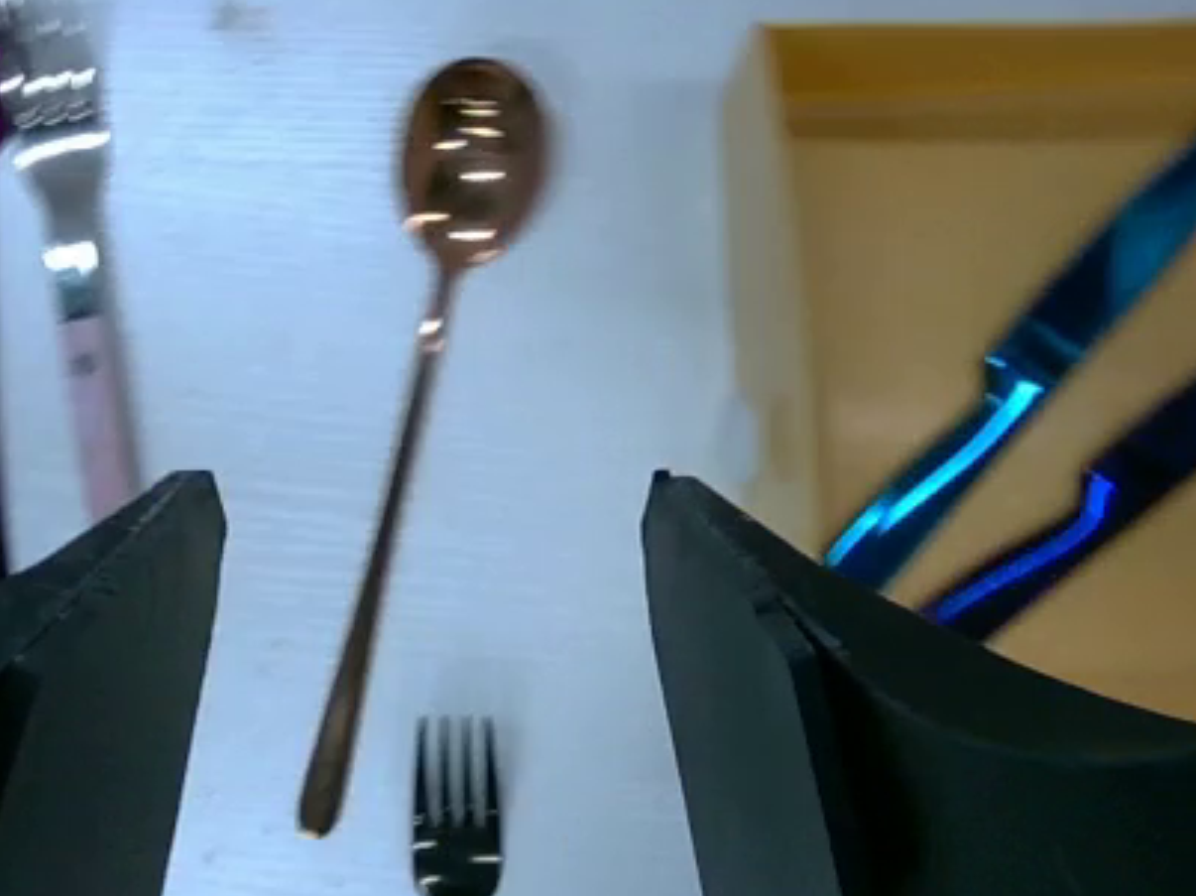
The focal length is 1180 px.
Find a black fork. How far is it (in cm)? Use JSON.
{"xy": [453, 802], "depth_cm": 30.8}
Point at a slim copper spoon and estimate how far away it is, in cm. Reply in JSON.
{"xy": [438, 311], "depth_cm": 31.8}
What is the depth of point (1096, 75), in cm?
30.1
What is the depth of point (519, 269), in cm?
31.7
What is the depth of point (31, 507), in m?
0.322
